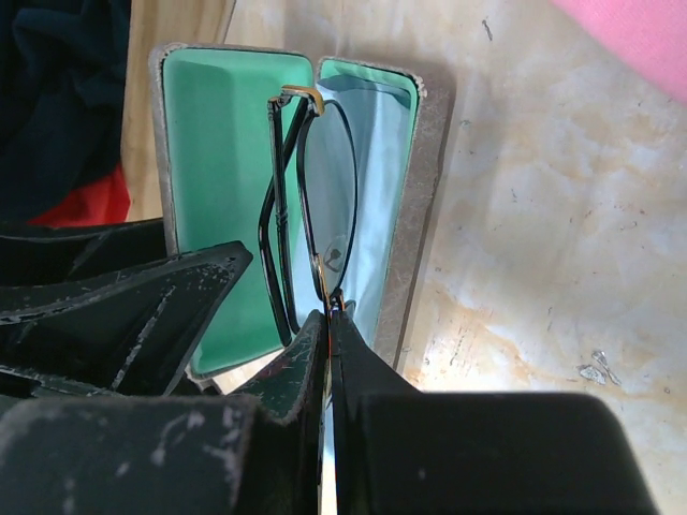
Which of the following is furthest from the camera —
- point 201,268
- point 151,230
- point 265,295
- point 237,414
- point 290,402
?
point 265,295

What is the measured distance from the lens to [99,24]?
0.281 metres

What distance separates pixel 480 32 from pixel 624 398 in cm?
12.9

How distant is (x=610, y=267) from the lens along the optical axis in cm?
12.7

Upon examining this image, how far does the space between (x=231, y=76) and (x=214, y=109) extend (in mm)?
15

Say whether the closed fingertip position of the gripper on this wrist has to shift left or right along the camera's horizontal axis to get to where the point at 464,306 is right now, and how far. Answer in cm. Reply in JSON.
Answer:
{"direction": "right", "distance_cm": 5.4}

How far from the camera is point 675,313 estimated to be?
117mm

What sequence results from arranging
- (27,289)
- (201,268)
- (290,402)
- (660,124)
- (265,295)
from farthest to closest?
(265,295), (201,268), (27,289), (660,124), (290,402)

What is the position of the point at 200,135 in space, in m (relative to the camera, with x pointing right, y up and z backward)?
(-0.059, 0.052, -0.174)

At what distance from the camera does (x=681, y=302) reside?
0.115 m

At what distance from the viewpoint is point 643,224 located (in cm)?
11.8

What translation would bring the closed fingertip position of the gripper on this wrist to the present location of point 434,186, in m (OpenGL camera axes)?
(0.040, 0.050, -0.021)

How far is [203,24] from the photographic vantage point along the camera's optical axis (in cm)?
25.2

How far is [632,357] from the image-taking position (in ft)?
0.420

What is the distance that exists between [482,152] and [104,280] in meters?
0.153

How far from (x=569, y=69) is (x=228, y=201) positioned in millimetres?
142

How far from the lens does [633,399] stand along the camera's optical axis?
131mm

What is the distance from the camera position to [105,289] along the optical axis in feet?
0.532

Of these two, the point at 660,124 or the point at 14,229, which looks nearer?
the point at 660,124

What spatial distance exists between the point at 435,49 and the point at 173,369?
17.2cm

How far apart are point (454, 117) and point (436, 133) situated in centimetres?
1.2

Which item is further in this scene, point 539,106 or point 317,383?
point 539,106

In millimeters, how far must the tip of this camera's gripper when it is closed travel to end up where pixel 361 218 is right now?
65

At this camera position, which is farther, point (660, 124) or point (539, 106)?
point (539, 106)

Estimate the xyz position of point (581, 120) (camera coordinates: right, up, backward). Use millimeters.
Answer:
(70, 42, -123)

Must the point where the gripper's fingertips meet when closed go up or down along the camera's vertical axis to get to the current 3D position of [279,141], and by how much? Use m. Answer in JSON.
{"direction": "up", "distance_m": 0.058}

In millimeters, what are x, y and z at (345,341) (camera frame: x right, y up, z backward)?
(0, -21, -111)
